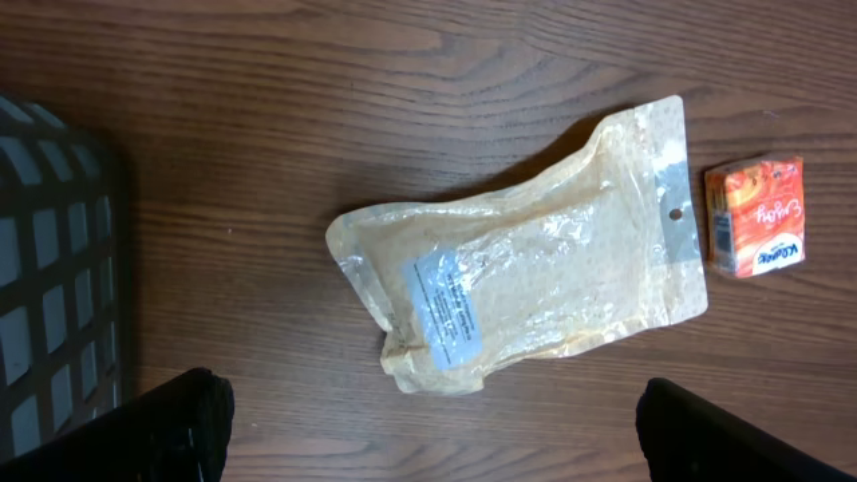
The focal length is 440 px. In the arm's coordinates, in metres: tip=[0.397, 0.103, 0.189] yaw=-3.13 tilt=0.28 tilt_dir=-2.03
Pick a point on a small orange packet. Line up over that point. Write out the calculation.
Small orange packet: pixel (754, 186)
Spot straight below the gripper: (392, 241)
Offset right in the picture: about 0.235 m
Offset up in the picture: about 0.032 m
Picture right, in the arm's axes = (cos(yaw), sin(yaw)) = (cos(-3.13), sin(-3.13)) = (-1.000, -0.012)
Picture up, in the arm's axes = (-sin(yaw), cos(yaw)) = (0.012, -1.000)
Move = offset right * picture right + offset up * picture up = 0.235 * (-1.000, -0.012) + 0.032 * (0.012, -1.000) = (-0.235, -0.035) m
Goal = tip + move = (0.397, 0.103) + (-0.235, -0.035) = (0.162, 0.068) m
Length of the move = sqrt((-0.235)^2 + (-0.035)^2) = 0.238 m
Lined up before the move (within 0.02 m)? 0.238 >= 0.02, so no
